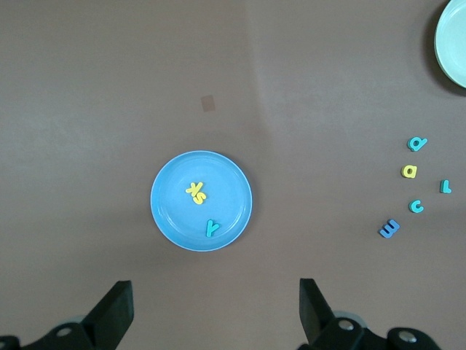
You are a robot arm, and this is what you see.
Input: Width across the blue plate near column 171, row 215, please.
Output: My estimate is 0.198 m.
